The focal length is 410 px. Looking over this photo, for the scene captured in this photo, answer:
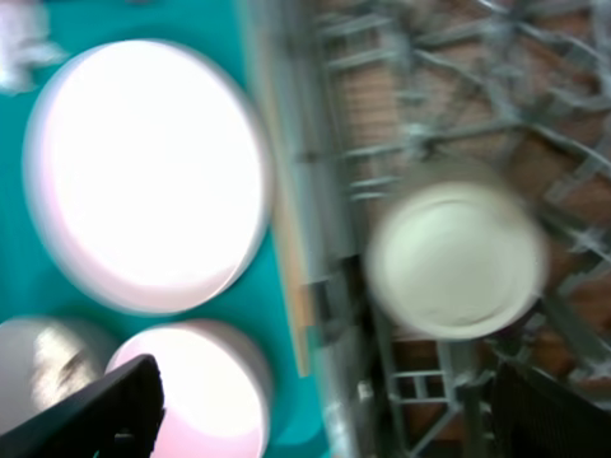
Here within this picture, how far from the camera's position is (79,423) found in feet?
0.220

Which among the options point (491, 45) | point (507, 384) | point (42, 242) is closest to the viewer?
point (507, 384)

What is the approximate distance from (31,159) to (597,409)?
39.0cm

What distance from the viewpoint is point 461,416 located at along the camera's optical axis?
0.835 feet

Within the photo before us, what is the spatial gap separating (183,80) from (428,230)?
0.211 m

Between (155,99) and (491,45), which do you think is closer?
(491,45)

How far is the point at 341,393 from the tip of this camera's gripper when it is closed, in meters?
0.099

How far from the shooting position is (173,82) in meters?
0.283

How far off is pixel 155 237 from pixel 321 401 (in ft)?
0.564

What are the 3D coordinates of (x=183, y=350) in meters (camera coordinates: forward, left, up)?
(0.305, 0.088, -0.089)

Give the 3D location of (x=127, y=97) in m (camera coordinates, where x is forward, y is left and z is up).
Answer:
(0.298, 0.126, 0.094)

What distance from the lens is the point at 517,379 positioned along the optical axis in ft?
0.266

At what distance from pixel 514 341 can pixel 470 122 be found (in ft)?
0.428

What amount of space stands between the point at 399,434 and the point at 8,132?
0.375 m

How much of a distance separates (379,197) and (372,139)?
0.036 m

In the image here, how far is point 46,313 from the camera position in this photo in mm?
363

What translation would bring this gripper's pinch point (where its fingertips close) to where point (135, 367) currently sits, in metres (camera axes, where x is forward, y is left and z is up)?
(-0.008, 0.039, 0.006)

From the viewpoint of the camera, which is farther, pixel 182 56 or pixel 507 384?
pixel 182 56

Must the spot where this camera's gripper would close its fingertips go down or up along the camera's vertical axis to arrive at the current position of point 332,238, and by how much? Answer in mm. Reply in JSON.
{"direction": "up", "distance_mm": 30}

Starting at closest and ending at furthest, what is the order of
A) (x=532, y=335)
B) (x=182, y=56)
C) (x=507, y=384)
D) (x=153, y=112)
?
(x=507, y=384) → (x=532, y=335) → (x=182, y=56) → (x=153, y=112)

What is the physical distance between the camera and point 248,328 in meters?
0.306

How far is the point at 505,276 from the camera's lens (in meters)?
0.139

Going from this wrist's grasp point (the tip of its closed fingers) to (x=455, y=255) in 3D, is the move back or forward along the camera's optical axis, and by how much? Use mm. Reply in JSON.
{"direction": "forward", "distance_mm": 45}

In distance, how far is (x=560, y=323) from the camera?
0.225 meters

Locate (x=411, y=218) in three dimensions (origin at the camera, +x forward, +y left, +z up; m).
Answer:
(0.143, -0.037, 0.004)

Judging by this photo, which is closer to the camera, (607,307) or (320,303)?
(320,303)

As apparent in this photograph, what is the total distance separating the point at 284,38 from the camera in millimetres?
181
